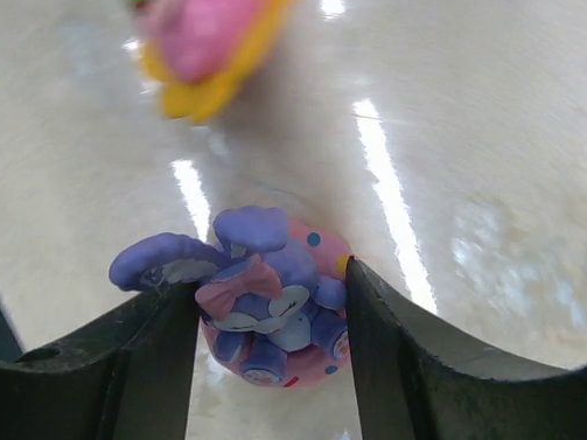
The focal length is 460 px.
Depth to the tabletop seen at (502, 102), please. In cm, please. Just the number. 16.1
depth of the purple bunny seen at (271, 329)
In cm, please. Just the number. 13.1
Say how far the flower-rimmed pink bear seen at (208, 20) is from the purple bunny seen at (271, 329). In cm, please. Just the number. 8.3
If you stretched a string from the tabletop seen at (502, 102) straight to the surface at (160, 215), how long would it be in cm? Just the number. 12.8
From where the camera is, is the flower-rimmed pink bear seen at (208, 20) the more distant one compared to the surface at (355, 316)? No
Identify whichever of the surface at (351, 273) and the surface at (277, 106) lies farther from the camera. surface at (277, 106)
